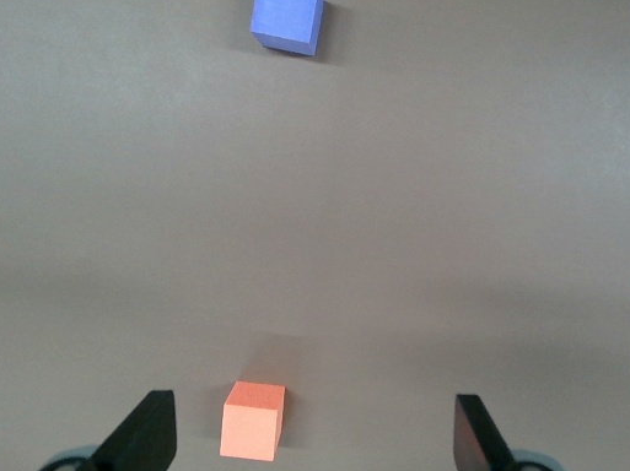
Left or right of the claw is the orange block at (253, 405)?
left
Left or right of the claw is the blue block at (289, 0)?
left
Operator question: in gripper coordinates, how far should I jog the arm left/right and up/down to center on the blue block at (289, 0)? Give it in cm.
left by 4.6 cm, up by 24.6 cm
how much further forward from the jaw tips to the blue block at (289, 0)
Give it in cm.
around 32.5 cm
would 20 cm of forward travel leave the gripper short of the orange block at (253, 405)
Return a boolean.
true
